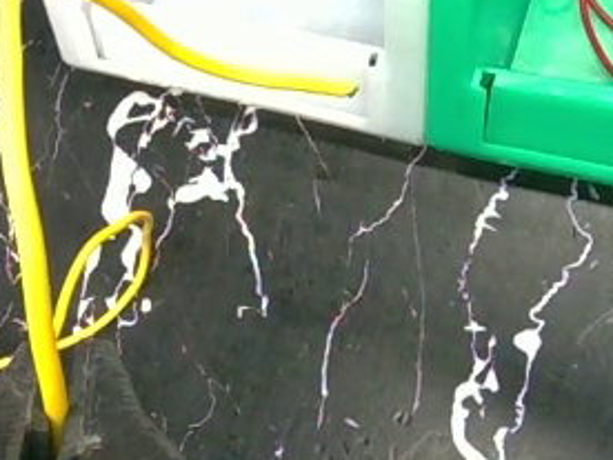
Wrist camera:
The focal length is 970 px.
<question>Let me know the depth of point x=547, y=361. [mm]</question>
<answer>~290 mm</answer>
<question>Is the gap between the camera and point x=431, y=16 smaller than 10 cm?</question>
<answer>no</answer>
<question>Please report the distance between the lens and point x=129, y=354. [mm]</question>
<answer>~331 mm</answer>
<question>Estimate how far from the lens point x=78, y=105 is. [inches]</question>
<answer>~13.5 in</answer>
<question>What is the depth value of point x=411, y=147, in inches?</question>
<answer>~12.0 in</answer>
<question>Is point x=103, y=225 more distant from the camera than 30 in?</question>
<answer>no</answer>
